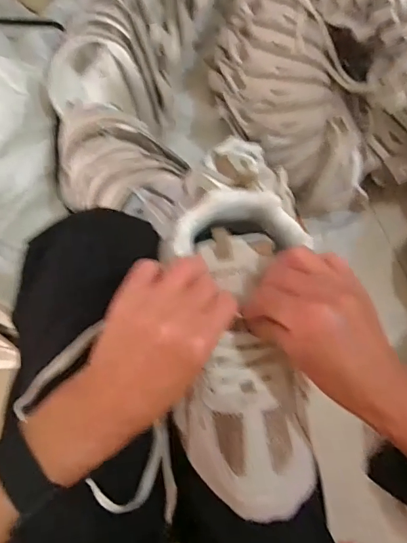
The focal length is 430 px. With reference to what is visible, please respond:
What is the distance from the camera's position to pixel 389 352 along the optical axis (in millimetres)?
303

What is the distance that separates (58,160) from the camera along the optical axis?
27.25 inches

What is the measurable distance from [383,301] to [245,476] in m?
0.558

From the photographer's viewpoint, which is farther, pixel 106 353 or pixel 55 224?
pixel 55 224

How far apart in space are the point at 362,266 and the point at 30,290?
61.0 cm

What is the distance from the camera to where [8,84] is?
0.686 m

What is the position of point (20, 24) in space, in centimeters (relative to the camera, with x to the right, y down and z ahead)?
(-33.7, -45.6, 73.7)

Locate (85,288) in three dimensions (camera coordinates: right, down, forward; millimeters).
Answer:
(-106, 15, 375)

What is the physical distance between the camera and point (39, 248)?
1.164 ft

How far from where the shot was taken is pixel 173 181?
647mm

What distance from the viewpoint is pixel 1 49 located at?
72.2 centimetres

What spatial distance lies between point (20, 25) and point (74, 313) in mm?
654

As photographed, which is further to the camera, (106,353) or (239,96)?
(239,96)

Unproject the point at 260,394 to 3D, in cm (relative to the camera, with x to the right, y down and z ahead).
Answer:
(4.0, 9.0, 33.5)

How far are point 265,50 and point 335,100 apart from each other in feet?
0.434

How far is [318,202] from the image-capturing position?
0.728 meters

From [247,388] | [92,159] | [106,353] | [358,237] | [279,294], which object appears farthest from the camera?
[358,237]

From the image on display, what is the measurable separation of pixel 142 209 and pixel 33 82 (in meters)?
0.303

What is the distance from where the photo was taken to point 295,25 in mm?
664

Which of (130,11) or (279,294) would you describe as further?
(130,11)

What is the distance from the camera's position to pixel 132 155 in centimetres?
62.6

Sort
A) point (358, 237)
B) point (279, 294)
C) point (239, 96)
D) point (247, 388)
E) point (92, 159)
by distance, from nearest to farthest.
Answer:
point (279, 294)
point (247, 388)
point (92, 159)
point (239, 96)
point (358, 237)

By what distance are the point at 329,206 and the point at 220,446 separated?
48.8cm
